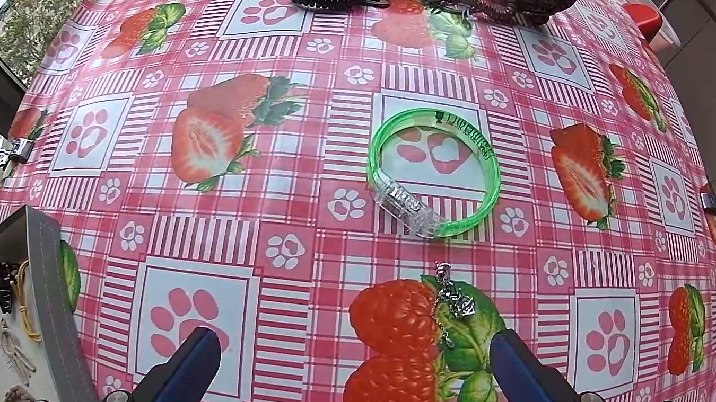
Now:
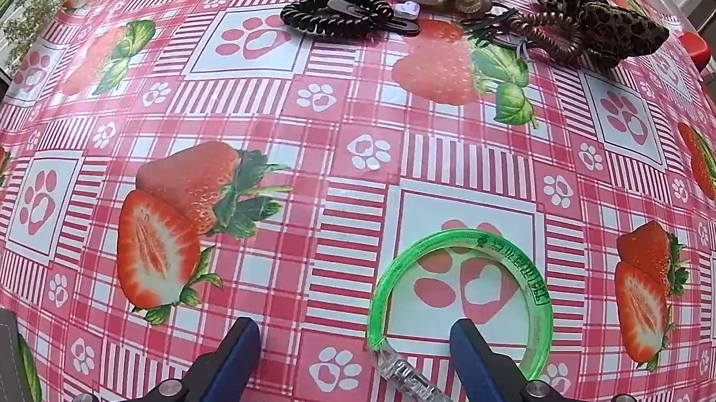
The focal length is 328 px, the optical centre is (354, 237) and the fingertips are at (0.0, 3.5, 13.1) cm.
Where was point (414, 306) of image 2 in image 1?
[397, 161]
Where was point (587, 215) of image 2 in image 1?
[522, 114]
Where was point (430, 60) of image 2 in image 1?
[398, 22]
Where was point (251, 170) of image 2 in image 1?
[278, 87]
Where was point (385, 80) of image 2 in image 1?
[366, 35]
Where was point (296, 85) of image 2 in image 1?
[305, 39]
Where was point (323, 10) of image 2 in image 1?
out of view
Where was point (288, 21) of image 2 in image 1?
[295, 0]
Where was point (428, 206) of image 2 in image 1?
[401, 103]
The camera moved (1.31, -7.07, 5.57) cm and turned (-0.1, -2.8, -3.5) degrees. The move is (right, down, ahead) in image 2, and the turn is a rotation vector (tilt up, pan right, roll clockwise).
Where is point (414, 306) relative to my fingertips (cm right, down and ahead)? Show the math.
In image 1: (397, 161)
Lens distortion: small
Without the rotation = (397, 161) rotated by (0.1, 2.8, 3.5) degrees = (418, 163)
Disparity in y = 163 - 306 = -143 px
Pixels from centre = 163 - 237 = -74 px
Depth = (focal length * move down - pixels from centre * move ahead) / disparity = (328 * (-7.07) - (-74) * 5.57) / (-143) = (-2318.96 - (-412.18)) / (-143) = -1906.78 / (-143) = 13.3 cm
Right of the camera = (x - centre x) * depth / focal length = (414 - 354) * 13.3 / 328 = 2.4 cm
Down from the camera = (y - centre y) * depth / focal length = (306 - 237) * 13.3 / 328 = 2.8 cm
Offset = (right, down, depth) - fingertips = (2.4, 2.8, 13.3) - (0.0, 3.5, 13.1) = (2.4, -0.7, 0.2) cm
Between the fingers? maybe
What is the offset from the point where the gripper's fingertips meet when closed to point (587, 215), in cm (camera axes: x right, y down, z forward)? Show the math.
In image 1: (522, 114)
Lens distortion: too large to triangulate
Estimated depth ~ 14.2 cm
Right of the camera ~ 12.4 cm
Down from the camera ~ -1.1 cm
Offset = (right, down, depth) - fingertips = (12.4, -1.1, 14.2) - (0.0, 3.5, 13.1) = (12.4, -4.6, 1.1) cm
Between the fingers? no
